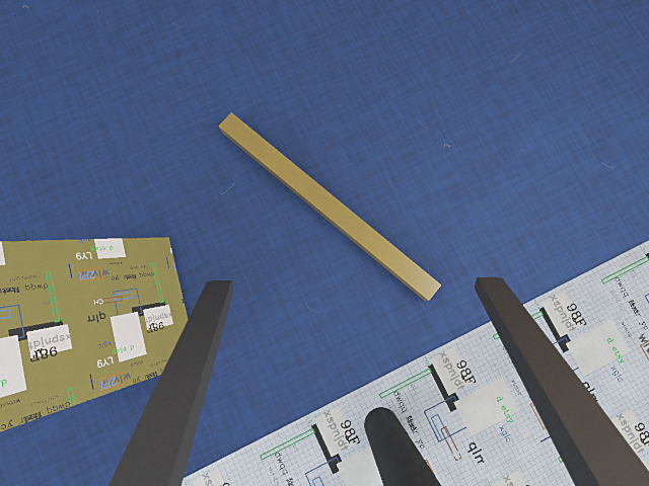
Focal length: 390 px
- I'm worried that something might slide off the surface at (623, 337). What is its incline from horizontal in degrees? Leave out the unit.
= 0
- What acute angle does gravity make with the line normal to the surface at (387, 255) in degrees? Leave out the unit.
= 0
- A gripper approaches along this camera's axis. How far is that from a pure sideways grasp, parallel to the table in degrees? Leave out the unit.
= 82
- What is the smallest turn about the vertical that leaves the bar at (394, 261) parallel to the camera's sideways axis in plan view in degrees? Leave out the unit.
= 40
